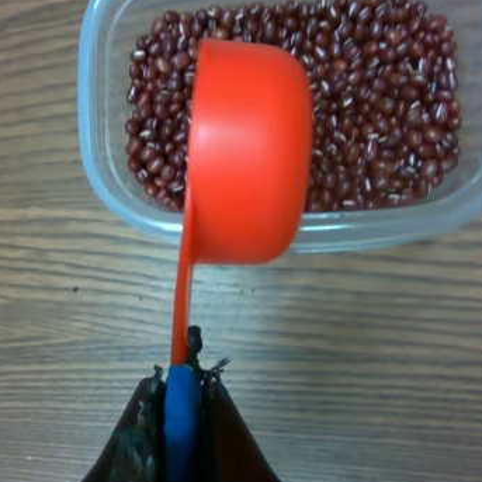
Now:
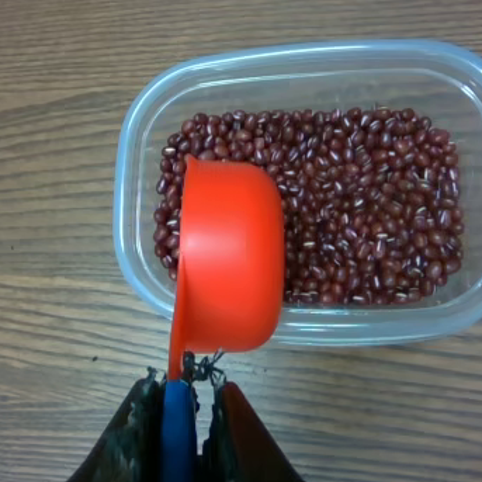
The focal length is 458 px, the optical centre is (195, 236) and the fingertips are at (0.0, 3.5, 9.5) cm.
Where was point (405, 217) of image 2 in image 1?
[397, 114]
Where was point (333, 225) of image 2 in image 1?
[321, 129]
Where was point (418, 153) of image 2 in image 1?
[411, 43]
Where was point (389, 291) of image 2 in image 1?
[382, 194]
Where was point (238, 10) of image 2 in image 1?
out of view
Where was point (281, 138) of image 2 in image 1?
[262, 35]
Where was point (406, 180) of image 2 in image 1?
[399, 73]
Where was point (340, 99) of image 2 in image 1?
out of view
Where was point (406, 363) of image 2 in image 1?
[399, 274]
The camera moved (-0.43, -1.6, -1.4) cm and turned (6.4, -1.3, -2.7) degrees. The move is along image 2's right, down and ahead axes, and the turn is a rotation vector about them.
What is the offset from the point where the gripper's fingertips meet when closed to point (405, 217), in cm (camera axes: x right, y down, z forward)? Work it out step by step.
Match in image 1: (397, 114)
Lens distortion: small
Without the rotation = (397, 114) rotated by (-6.4, 1.3, 2.7) degrees = (409, 176)
Parallax in y = 176 − 217 = -41 px
Pixels from centre = 176 − 236 = -60 px
Depth = (focal length × move down − pixels from centre × move ahead) ÷ parallax = (458 × (-1.6) − (-60) × (-1.4)) ÷ (-41) = (-732.8 − 84) ÷ (-41) = -816.8 ÷ (-41) = 19.9 cm
Right of the camera = (x − centre x) × depth ÷ focal length = (405 − 195) × 19.9 ÷ 458 = 9.1 cm
Down from the camera = (y − centre y) × depth ÷ focal length = (217 − 236) × 19.9 ÷ 458 = -0.8 cm
Offset = (right, down, depth) − fingertips = (9.1, -0.8, 19.9) − (0.0, 3.5, 9.5) = (9.1, -4.3, 10.4) cm
Would the fingertips close on that exact spot? no
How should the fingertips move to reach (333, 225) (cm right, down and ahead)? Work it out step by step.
Match in image 1: (321, 129)
Lens distortion: small
Without the rotation = (321, 129) rotated by (-6.4, 1.3, 2.7) degrees = (333, 187)
Parallax in y = 187 − 225 = -38 px
Pixels from centre = 187 − 236 = -49 px
Depth = (focal length × move down − pixels from centre × move ahead) ÷ parallax = (458 × (-1.6) − (-49) × (-1.4)) ÷ (-38) = (-732.8 − 68.6) ÷ (-38) = -801.4 ÷ (-38) = 21.1 cm
Right of the camera = (x − centre x) × depth ÷ focal length = (333 − 195) × 21.1 ÷ 458 = 6.4 cm
Down from the camera = (y − centre y) × depth ÷ focal length = (225 − 236) × 21.1 ÷ 458 = -0.5 cm
Offset = (right, down, depth) − fingertips = (6.4, -0.5, 21.1) − (0.0, 3.5, 9.5) = (6.4, -4.0, 11.6) cm
Would the fingertips close on that exact spot? no
